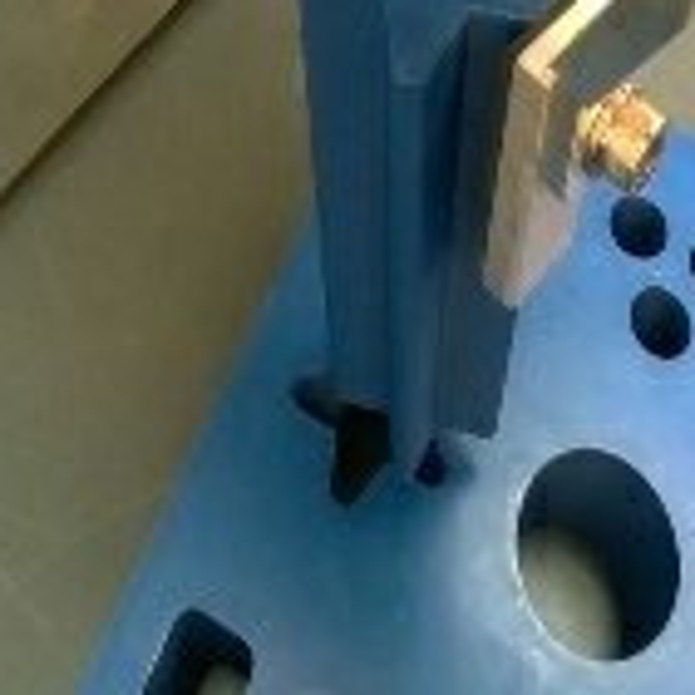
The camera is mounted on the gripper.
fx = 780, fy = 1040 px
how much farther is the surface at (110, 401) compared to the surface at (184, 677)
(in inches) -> approx. 2.2 inches
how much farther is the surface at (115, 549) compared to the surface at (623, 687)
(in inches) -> approx. 2.6 inches
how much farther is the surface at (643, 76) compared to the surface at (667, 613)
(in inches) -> approx. 5.2 inches
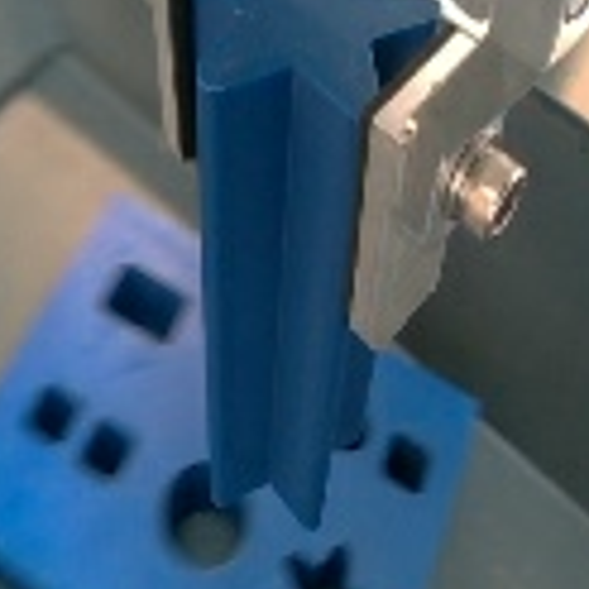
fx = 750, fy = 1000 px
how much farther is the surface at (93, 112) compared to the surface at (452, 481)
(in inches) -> approx. 5.9 inches
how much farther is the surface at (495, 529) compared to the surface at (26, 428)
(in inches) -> approx. 2.2 inches
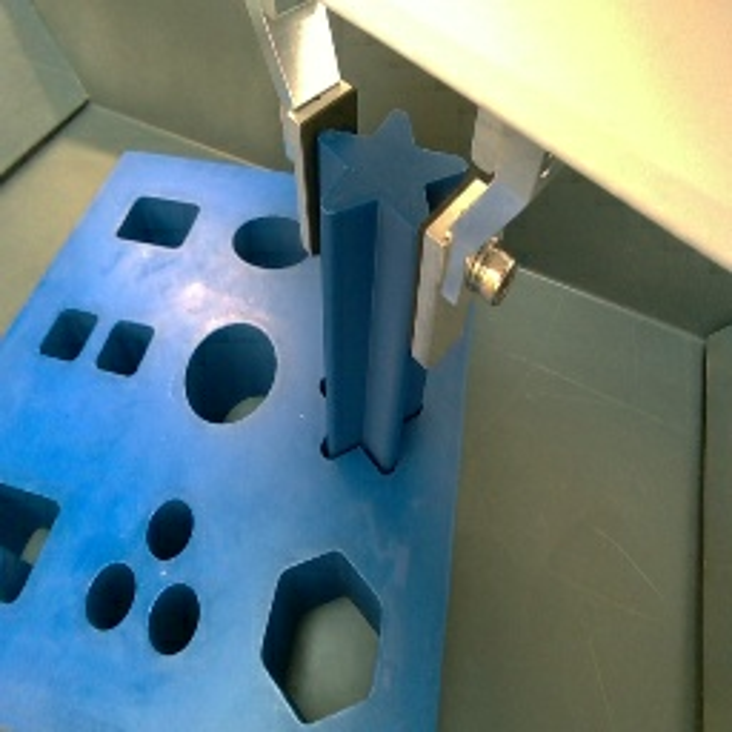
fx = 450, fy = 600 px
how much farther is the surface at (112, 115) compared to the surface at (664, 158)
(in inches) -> approx. 13.0 inches
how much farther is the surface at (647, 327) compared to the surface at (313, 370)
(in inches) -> approx. 2.7 inches
